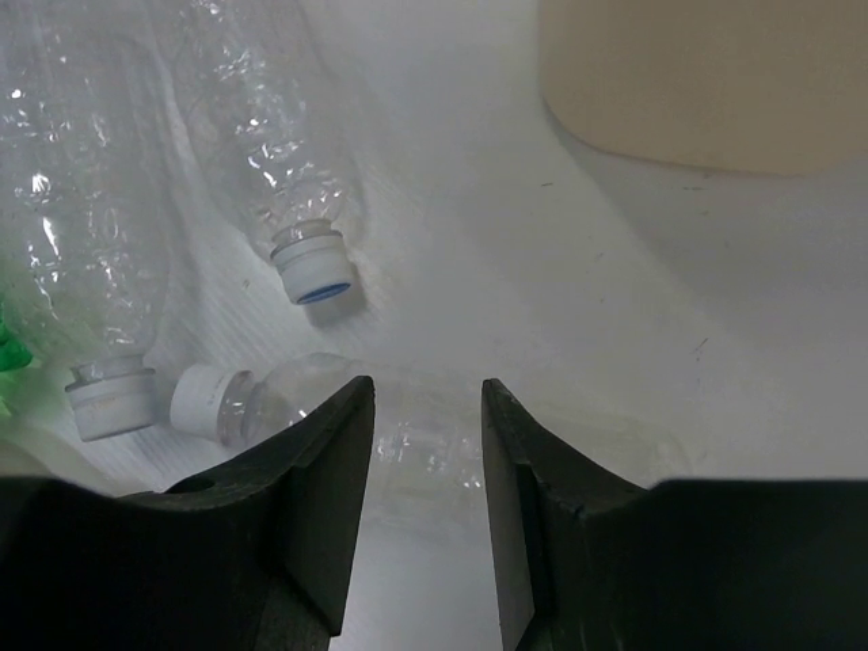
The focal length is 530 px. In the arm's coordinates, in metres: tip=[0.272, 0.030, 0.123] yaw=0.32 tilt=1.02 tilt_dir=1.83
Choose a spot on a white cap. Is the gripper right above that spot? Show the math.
White cap: pixel (315, 270)
Where the gripper would land: (412, 393)
Gap right in the image ~ -0.042 m
Gap up in the image ~ 0.050 m
Image right, in the arm's axes = (cos(yaw), sin(yaw)) = (cos(0.32), sin(0.32)) = (0.949, 0.315)
Image up, in the arm's axes = (-sin(yaw), cos(yaw)) = (-0.315, 0.949)
Move = gap right * image right + gap up * image up = -0.042 * (0.949, 0.315) + 0.050 * (-0.315, 0.949) = (-0.056, 0.034) m
Goal = tip + move = (0.272, 0.030) + (-0.056, 0.034) = (0.216, 0.064) m
Distance to move = sqrt((-0.056)**2 + 0.034**2) = 0.066 m
Lined up (within 0.02 m)? 0.066 >= 0.02, so no
